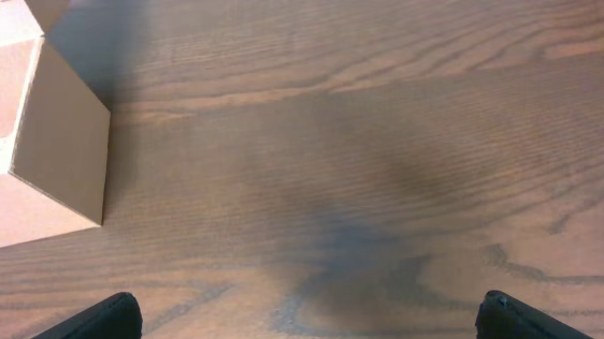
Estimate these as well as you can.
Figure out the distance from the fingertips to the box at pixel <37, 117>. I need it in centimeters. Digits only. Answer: 27.0
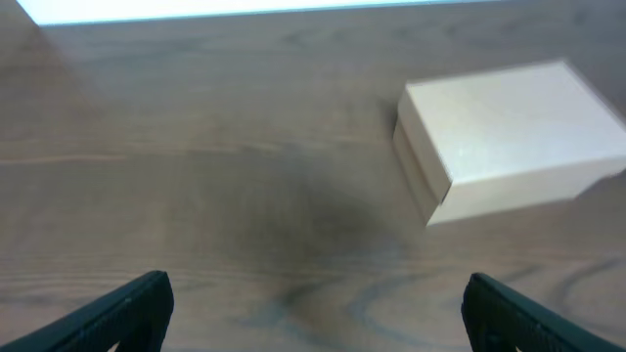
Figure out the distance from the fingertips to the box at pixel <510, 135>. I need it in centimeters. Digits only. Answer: 30.0
